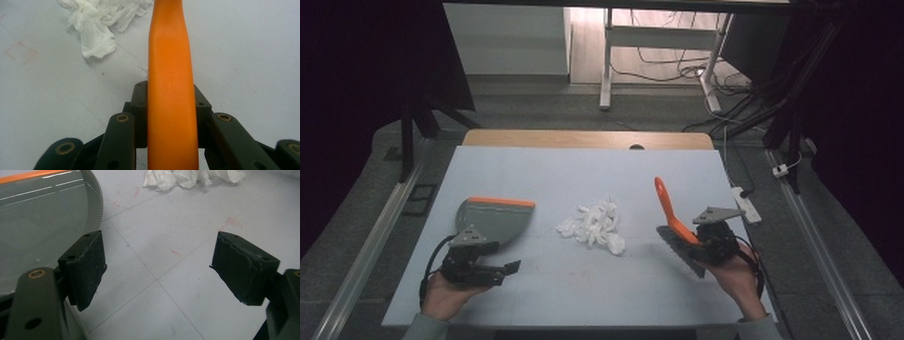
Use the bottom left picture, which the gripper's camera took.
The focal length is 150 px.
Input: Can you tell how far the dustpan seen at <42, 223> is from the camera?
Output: 16.3 cm
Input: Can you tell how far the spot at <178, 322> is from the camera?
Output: 14.8 cm
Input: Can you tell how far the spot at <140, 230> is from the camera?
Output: 18.4 cm
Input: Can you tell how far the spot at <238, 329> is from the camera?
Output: 15.7 cm
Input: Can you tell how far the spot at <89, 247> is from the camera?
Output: 8.6 cm
